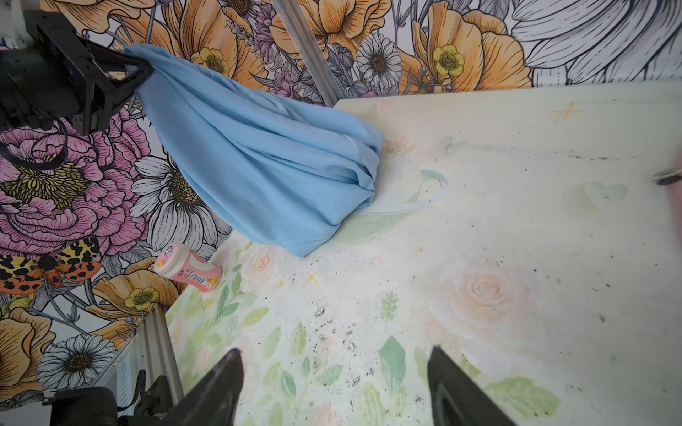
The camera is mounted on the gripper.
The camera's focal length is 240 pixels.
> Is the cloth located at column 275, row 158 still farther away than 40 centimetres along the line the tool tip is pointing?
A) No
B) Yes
A
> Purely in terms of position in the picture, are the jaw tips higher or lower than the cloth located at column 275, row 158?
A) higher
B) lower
B
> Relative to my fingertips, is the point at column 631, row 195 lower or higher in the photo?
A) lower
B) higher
B
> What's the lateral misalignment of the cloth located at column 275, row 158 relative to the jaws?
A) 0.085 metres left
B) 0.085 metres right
A
